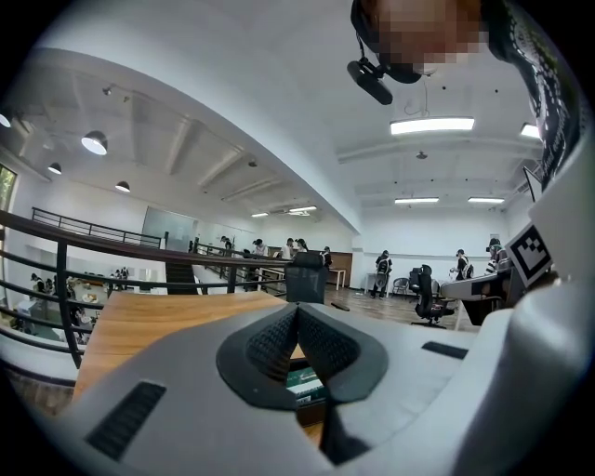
So which is further, the surface at 246,131 or the surface at 339,229?
The surface at 339,229.
the surface at 322,195 or the surface at 247,192 nearer to camera
The surface at 322,195.
The surface at 234,114 — depth?
Roughly 1.00 m.
What is the depth value of the surface at 249,230?
Roughly 5.60 m.
Say the depth of the surface at 242,311.
Roughly 0.67 m.
